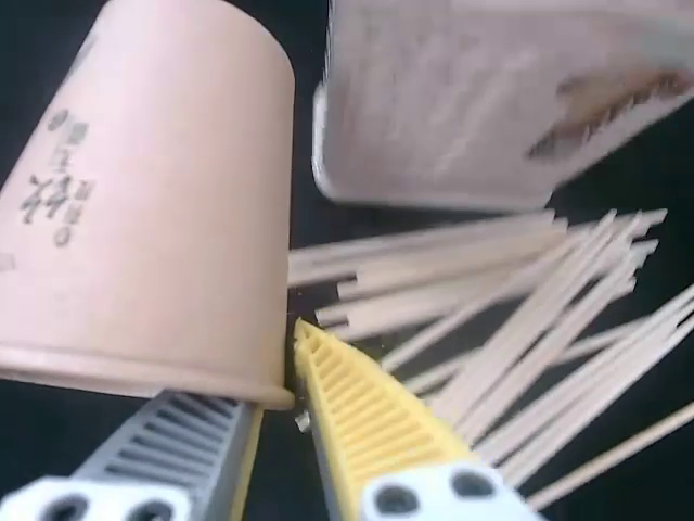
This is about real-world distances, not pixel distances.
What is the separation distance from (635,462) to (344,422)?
0.822 ft

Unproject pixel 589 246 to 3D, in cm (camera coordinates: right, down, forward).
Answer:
(15.3, -0.4, 29.8)

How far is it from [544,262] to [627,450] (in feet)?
0.363

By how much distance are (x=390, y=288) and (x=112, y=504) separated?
0.225 m

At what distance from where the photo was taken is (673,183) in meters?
0.321

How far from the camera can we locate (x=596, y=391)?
27.3cm

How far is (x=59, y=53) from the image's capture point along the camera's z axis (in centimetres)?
31.9

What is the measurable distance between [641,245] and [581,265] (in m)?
0.046

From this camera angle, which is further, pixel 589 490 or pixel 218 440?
pixel 589 490

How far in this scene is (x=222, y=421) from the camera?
0.093m

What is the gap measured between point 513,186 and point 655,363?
0.132 meters

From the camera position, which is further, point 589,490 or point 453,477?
point 589,490

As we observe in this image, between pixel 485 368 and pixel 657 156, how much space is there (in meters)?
0.189

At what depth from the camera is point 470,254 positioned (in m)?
0.290

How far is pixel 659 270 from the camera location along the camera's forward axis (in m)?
0.303

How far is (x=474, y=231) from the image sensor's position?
11.64 inches

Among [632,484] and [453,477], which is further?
[632,484]

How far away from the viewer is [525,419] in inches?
10.56

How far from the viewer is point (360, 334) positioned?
276 millimetres

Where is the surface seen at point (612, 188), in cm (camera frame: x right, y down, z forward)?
(17.7, -4.2, 31.7)

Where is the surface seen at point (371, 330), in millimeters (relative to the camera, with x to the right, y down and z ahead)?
(21, 43, 277)
